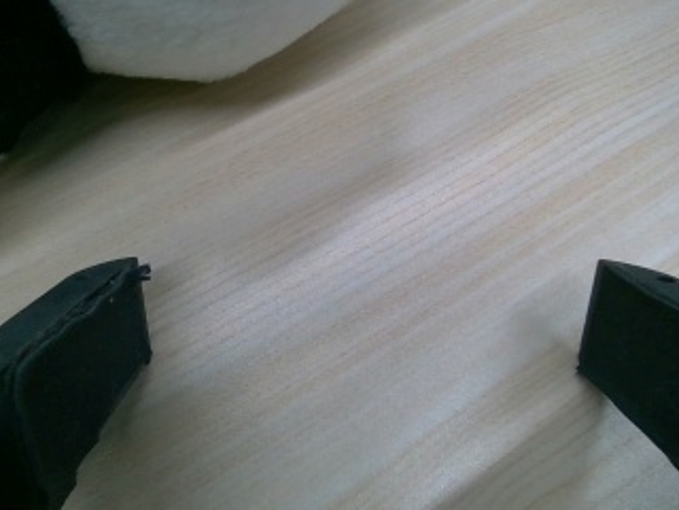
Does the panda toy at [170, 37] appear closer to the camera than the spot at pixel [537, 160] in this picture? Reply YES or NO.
YES
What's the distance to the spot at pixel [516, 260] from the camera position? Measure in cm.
11
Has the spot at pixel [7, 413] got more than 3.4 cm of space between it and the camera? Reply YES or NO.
YES
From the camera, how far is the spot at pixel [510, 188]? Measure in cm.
12
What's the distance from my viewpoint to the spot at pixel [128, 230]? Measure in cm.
11
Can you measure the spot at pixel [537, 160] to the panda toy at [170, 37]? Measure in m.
0.10
